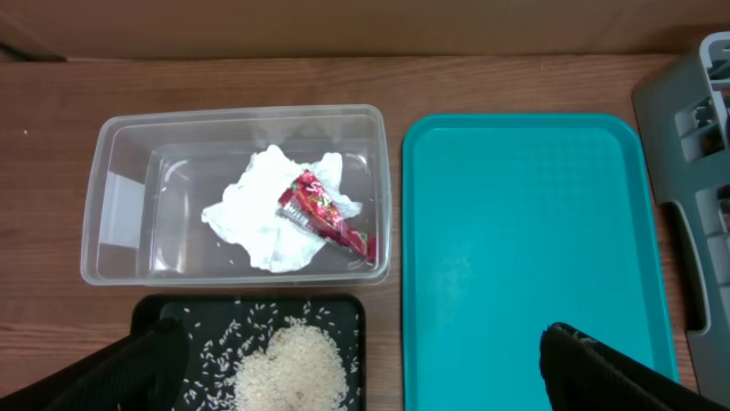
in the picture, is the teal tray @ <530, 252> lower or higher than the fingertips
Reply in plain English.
The teal tray @ <530, 252> is higher in the picture.
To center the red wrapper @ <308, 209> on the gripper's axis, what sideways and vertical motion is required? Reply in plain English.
The alignment correction needed for the red wrapper @ <308, 209> in the gripper frame is 6.7 cm left and 12.0 cm down.
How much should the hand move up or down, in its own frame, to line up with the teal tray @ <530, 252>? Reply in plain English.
The up/down move of the end effector in its own frame that lines it up with the teal tray @ <530, 252> is 18.2 cm down.
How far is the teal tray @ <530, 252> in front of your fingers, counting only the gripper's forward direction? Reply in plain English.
The axial distance from the jaws to the teal tray @ <530, 252> is 31.6 cm.
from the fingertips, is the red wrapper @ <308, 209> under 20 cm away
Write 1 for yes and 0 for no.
0
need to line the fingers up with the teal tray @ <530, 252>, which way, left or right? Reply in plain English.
Horizontally, the teal tray @ <530, 252> is offset from the gripper to the right.
